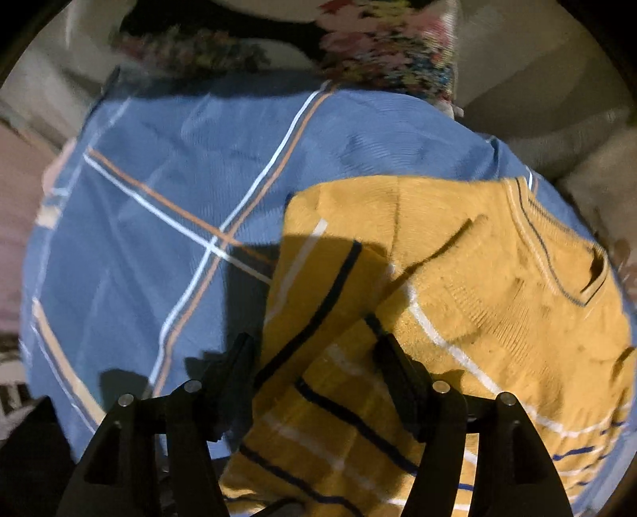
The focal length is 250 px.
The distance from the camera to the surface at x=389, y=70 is 107 mm.
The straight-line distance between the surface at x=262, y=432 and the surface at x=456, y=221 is 146 mm.
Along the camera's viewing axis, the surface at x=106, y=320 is 132 mm out.
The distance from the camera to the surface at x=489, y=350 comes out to 101 mm.
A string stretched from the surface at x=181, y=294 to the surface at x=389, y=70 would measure 188 mm.
